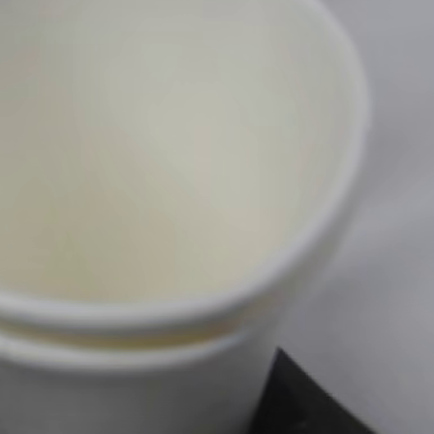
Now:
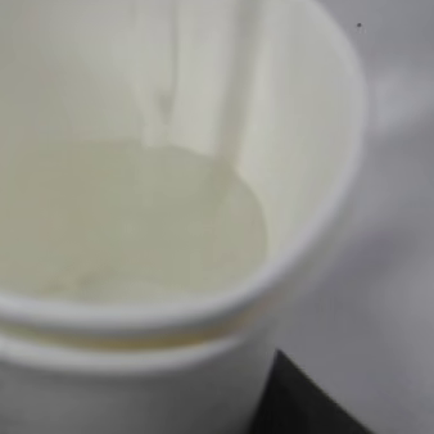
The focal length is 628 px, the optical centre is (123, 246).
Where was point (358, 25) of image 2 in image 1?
hidden
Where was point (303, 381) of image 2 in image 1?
on the gripper
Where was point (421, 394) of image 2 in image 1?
out of view
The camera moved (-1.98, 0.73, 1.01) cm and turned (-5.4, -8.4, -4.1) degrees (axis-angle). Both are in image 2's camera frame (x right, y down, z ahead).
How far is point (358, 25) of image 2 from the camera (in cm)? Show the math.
In image 1: hidden, so can't triangulate
Estimated depth ≈ 26.8 cm
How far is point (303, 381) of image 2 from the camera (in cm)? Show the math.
In image 1: it moves with the camera, so can't triangulate
Estimated depth ≈ 9.9 cm
